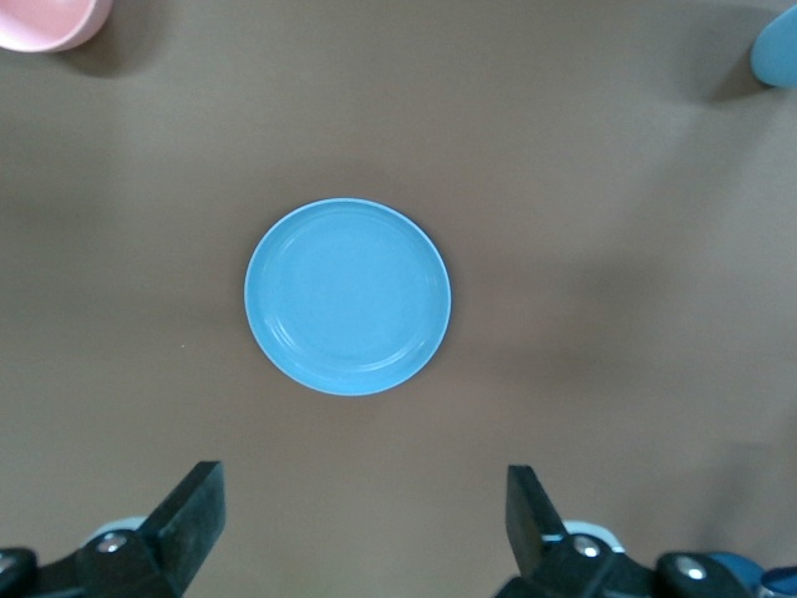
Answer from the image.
- does the gripper need to shift right to line up with the blue plate @ x=346, y=289
Write 1 for yes and 0 for no.
- 0
- How much approach distance remains between the fingertips and the blue plate @ x=346, y=289? Round it. Answer in a sentence.
- The forward distance from the fingertips along the gripper's axis to the blue plate @ x=346, y=289 is 33 cm.
